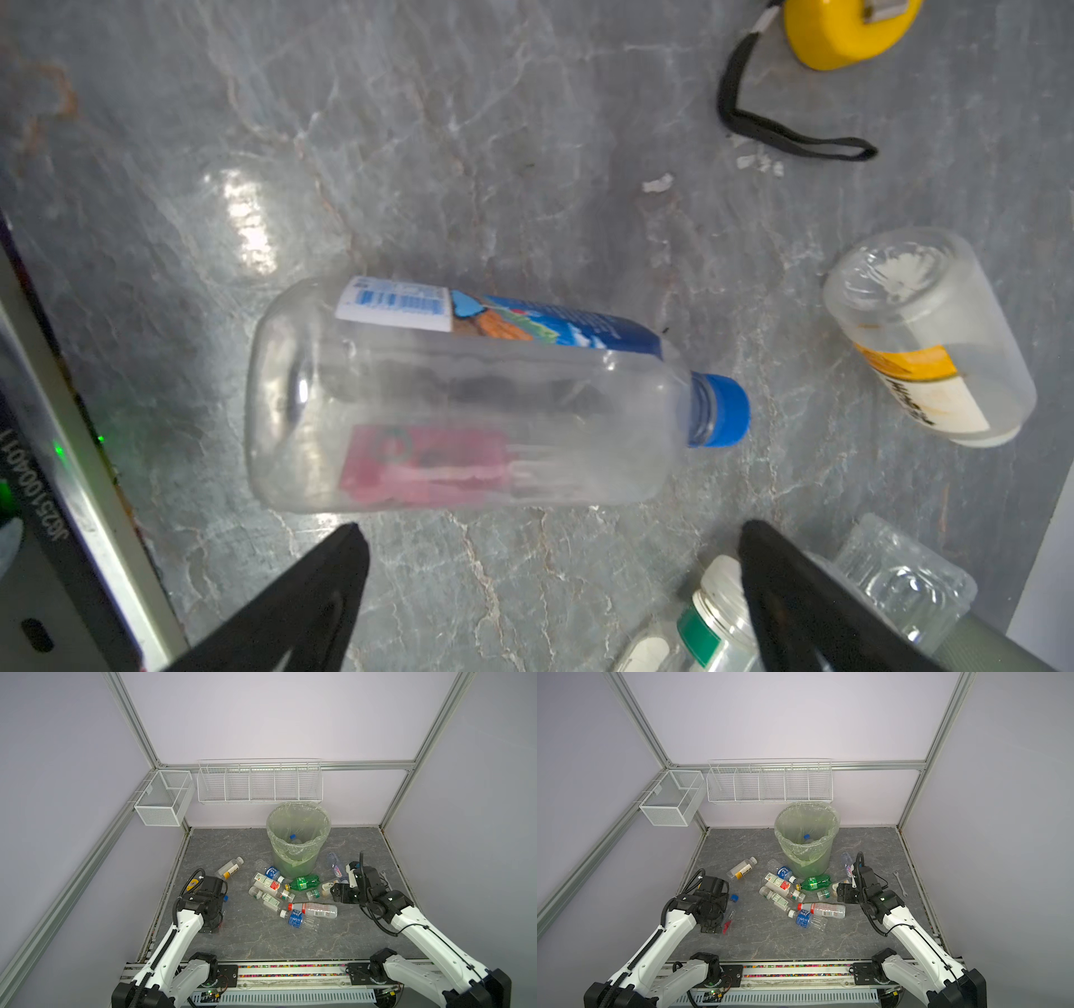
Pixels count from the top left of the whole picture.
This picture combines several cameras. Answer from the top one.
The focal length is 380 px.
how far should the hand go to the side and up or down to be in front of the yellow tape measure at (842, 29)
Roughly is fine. It needs 126 millimetres to the right and 122 millimetres up.
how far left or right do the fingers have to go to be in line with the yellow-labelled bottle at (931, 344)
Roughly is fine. 189 millimetres to the right or so.
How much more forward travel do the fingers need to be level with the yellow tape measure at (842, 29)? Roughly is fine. 132 millimetres ahead.
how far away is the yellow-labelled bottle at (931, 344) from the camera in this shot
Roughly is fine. The camera is 182 millimetres from the yellow-labelled bottle at (931, 344).
